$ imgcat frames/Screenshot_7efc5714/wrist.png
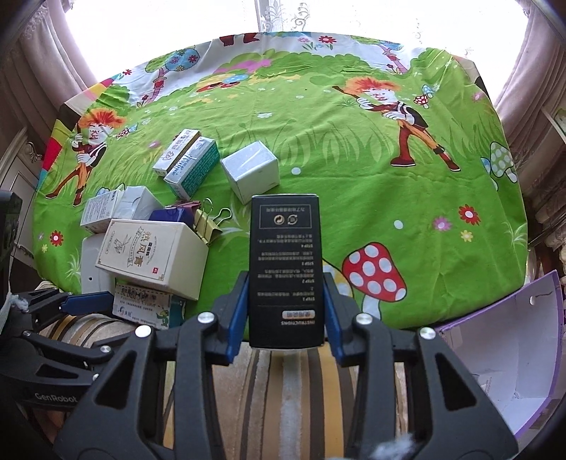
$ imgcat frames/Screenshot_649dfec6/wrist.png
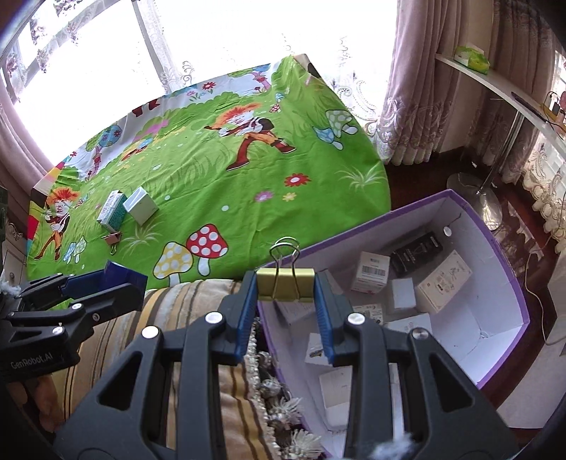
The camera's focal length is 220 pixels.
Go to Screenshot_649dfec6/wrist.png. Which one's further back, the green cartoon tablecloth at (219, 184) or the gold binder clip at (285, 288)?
green cartoon tablecloth
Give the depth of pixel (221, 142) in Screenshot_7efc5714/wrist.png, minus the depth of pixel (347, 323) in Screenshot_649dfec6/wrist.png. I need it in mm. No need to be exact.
193
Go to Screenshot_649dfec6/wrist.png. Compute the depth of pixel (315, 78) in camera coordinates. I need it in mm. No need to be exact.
336
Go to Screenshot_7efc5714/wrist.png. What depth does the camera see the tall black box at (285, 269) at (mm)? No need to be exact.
106
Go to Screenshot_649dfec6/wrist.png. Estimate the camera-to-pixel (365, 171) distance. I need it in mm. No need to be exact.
296
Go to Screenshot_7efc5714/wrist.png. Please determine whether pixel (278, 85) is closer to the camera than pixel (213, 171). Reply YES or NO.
NO
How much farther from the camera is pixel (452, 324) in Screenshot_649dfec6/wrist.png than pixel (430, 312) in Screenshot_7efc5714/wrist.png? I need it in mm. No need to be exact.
89
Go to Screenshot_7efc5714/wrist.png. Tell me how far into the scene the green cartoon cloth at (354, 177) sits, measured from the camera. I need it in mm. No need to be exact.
225
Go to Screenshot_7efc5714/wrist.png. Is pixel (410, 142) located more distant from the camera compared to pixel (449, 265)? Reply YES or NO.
YES
